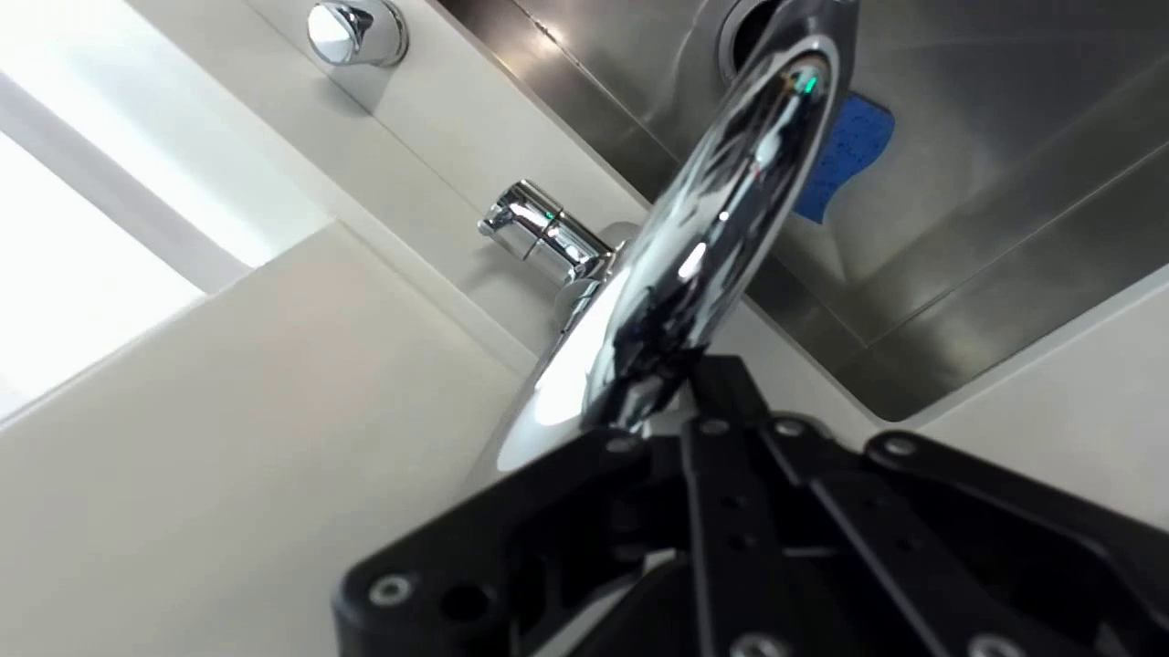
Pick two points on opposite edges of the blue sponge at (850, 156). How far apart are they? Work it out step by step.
True span ≈ 11.4 cm
Edges: (819, 223), (875, 104)
Apparent span = √((875 - 819)² + (223 - 104)²) = 132 px
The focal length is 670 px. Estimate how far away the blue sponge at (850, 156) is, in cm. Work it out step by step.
Distance = focal length · true span / apparent span = 670 · 11.4 / 132 = 57.9 cm
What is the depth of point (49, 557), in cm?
25.3
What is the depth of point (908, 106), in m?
0.590
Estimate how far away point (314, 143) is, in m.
0.466
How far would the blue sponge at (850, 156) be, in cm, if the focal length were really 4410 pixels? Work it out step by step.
Distance = focal length · true span / apparent span = 4410 · 11.4 / 132 = 380.9 cm
